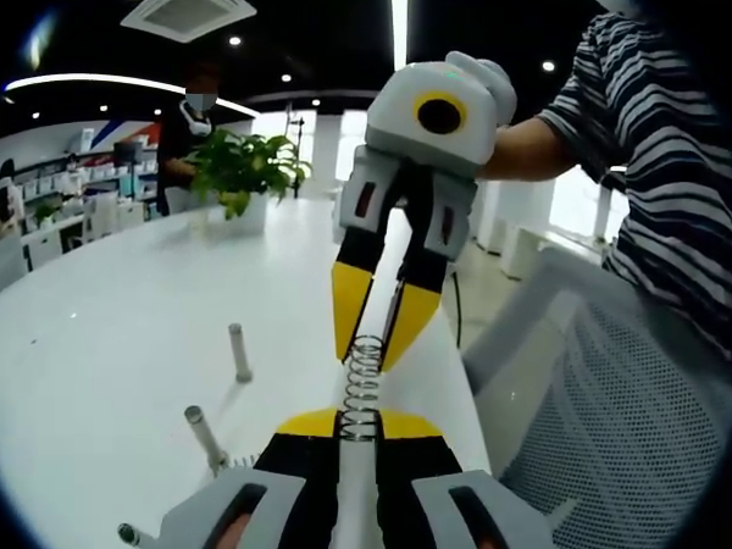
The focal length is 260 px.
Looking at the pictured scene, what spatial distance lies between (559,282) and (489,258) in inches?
169.72

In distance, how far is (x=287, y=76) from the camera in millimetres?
3308

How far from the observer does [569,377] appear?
0.183 metres

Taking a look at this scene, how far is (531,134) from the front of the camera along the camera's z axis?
0.790 ft

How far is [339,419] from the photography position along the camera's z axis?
3.52 inches

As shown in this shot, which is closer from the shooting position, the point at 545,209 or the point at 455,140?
the point at 455,140

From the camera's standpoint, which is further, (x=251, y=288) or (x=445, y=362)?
(x=251, y=288)

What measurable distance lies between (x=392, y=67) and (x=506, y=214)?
10.213 ft

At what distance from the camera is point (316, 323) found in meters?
0.311

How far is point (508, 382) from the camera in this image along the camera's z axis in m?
0.235

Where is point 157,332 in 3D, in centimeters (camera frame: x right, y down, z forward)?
(-25.4, 6.7, 23.5)

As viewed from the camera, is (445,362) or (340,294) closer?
(340,294)

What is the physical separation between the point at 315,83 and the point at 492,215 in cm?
392.7

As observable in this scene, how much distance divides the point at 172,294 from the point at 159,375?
192mm

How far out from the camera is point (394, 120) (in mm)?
123

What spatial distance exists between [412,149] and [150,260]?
0.610 metres

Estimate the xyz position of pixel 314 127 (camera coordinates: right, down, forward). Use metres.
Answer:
(-1.009, -2.919, 4.458)

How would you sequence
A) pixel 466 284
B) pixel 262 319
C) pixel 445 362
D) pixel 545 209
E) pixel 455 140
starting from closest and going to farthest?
pixel 455 140 → pixel 445 362 → pixel 262 319 → pixel 466 284 → pixel 545 209

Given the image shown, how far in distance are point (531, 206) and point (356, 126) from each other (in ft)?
11.463

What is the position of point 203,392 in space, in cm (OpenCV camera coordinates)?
(-14.4, 10.2, 17.8)

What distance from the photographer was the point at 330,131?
4.480 meters

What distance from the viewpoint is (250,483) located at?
1.87 inches

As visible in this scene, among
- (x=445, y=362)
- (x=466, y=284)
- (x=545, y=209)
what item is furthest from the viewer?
(x=545, y=209)
